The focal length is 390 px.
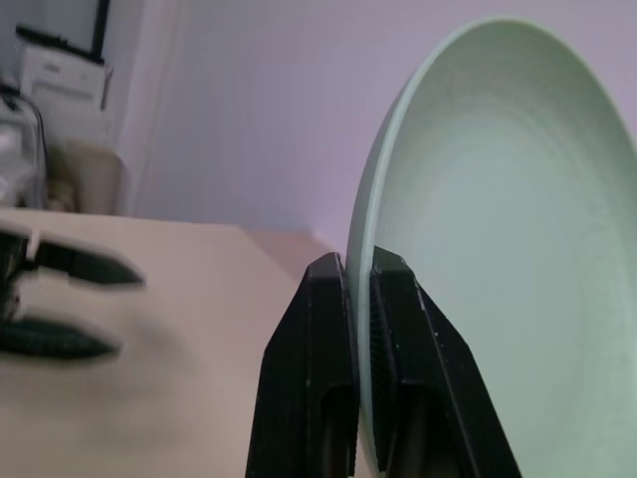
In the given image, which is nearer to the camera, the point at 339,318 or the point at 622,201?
the point at 339,318

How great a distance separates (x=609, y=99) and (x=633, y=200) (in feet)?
0.152

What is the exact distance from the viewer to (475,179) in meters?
0.139

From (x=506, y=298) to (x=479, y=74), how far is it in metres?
0.079

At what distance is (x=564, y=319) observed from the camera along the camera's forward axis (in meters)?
0.161

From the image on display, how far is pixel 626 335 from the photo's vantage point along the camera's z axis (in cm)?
16.7

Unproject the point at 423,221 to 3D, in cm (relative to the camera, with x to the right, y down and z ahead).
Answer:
(3.5, -0.5, 12.5)

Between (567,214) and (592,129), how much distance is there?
1.43 inches

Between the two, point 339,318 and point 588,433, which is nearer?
point 339,318

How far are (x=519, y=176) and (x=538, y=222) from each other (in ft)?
0.071

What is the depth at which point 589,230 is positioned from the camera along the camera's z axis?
171mm

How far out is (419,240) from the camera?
0.124 metres

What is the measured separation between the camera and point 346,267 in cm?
8.0

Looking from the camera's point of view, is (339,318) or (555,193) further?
(555,193)

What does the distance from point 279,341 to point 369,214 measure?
0.030m

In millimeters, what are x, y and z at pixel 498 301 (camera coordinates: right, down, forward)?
(67, 23, 141)

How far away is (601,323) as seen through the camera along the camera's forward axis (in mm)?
169

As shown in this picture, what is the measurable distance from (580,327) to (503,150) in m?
0.085

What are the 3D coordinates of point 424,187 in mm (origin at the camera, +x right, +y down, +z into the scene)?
(36, -16, 126)

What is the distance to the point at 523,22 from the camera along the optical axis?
0.401 feet

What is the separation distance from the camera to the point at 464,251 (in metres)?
0.134
